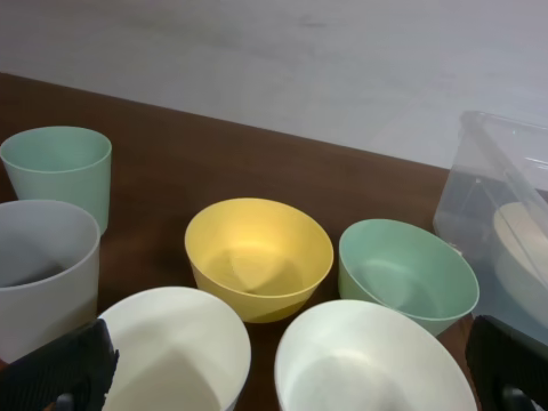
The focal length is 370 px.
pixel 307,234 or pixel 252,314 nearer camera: pixel 252,314
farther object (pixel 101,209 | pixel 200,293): pixel 101,209
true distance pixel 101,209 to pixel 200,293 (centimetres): 17.2
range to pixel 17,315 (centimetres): 19.9
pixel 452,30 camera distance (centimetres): 49.8
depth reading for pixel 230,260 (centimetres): 34.2
